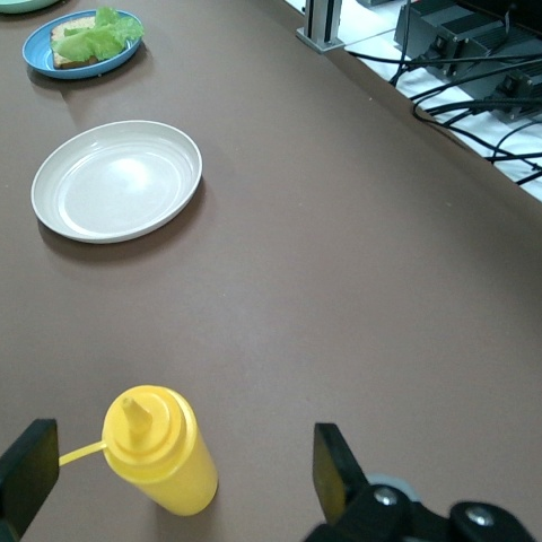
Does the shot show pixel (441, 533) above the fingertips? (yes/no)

no

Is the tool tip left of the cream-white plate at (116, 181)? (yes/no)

no

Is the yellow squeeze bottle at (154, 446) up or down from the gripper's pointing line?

down

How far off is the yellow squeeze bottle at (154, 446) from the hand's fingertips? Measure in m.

approximately 0.042 meters

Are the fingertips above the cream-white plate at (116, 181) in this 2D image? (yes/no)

no

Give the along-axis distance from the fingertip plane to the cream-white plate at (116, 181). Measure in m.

approximately 0.381 meters

